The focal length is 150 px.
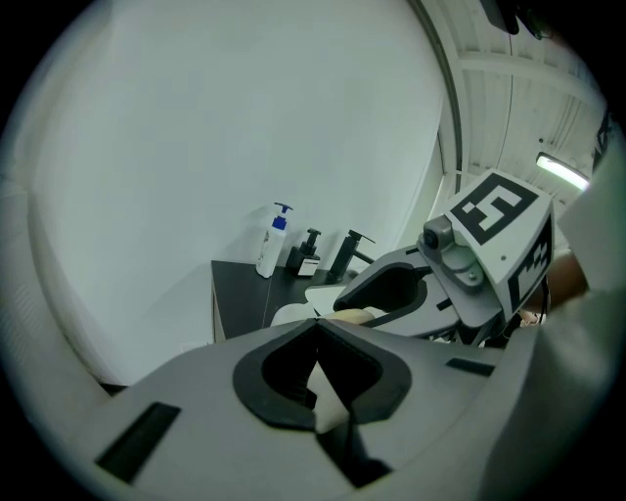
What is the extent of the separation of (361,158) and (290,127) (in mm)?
277

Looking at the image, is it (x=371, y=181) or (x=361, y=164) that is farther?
(x=371, y=181)

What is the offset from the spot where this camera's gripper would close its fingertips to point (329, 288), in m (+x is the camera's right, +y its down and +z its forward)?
(0.040, 0.068, 0.326)

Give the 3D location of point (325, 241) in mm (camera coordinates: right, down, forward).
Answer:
(42, -25, 512)

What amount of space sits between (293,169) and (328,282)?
0.345m

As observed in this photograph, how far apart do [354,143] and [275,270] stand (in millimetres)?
464

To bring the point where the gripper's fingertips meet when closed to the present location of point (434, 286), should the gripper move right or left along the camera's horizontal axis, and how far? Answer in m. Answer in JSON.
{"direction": "right", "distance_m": 0.090}

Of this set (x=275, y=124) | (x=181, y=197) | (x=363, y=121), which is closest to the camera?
(x=181, y=197)

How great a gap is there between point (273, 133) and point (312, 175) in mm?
147

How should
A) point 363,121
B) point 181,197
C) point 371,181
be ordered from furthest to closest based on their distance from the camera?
point 371,181 > point 363,121 > point 181,197

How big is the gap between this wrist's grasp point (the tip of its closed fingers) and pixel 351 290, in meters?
0.060

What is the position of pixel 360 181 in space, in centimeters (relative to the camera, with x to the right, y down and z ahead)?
(17.2, -24.4, 49.8)

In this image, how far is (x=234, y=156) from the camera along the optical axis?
254 millimetres

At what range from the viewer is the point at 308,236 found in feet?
1.503

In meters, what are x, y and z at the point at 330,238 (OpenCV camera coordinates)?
(0.060, -0.036, 0.521)

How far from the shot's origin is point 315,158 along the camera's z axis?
361 millimetres

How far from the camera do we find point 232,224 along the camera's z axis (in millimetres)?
310

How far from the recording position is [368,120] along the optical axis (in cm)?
39.9

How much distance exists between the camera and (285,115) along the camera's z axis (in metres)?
0.269

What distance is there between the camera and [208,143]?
214 mm

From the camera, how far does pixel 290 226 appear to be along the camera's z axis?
0.408 metres

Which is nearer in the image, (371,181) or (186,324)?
(186,324)

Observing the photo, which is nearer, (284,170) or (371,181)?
(284,170)

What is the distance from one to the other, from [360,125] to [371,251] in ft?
1.900

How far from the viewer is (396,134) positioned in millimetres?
511

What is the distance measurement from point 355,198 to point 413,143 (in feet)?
1.843

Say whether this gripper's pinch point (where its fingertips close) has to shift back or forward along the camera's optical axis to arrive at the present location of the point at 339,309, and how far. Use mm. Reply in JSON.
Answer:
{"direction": "forward", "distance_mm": 46}
